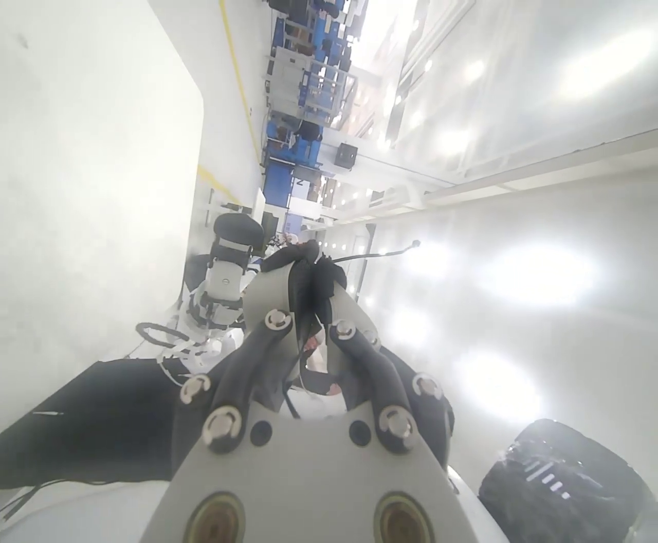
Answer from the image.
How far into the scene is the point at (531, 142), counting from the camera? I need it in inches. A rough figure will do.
It's about 143 in away.

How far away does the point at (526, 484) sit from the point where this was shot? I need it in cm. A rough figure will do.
It's 38 cm away.

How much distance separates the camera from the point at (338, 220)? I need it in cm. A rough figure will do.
Roughly 744 cm.

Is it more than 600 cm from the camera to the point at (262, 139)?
No

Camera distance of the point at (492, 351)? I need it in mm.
Its depth is about 3963 mm.

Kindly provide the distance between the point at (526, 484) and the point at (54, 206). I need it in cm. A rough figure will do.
Roughly 80 cm in a straight line.

